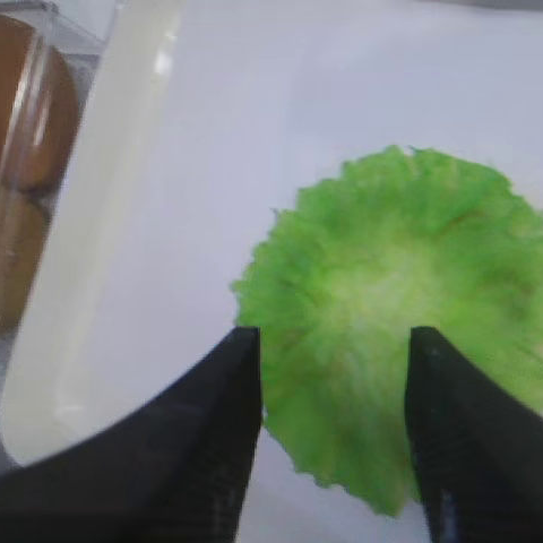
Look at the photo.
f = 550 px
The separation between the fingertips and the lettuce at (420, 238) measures 7.2 cm.
